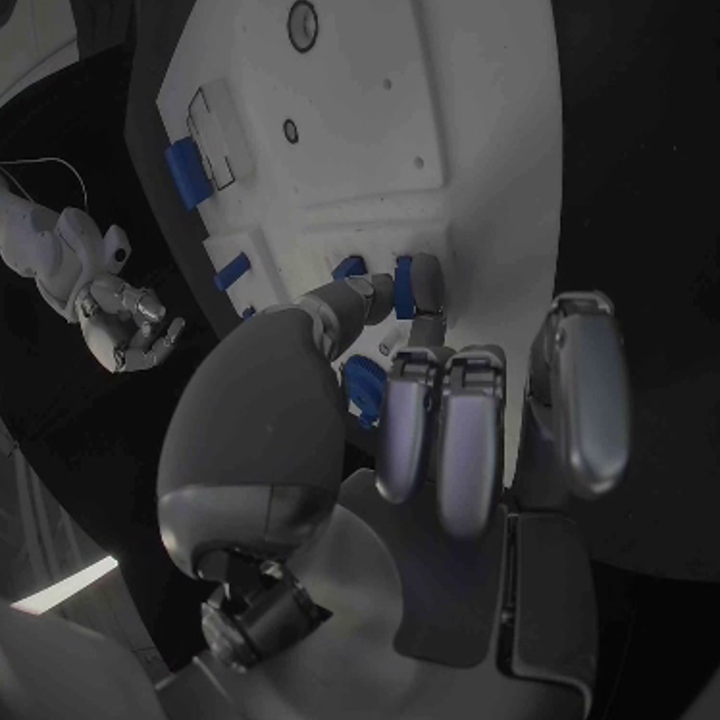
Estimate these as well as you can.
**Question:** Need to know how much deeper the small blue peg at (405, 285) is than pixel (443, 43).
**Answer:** Roughly 0.059 m

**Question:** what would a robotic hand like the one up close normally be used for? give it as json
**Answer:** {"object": "robotic hand", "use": "gripping and handling objects"}

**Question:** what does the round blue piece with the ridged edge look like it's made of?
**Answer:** probably plastic

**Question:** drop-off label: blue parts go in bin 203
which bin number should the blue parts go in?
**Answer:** bin 203

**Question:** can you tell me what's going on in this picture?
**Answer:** a robot hand seen from its wrist is reaching over a pale board and has its thumb and a finger around a blue piece, with other blue parts nearby and another robot hand off to the left.

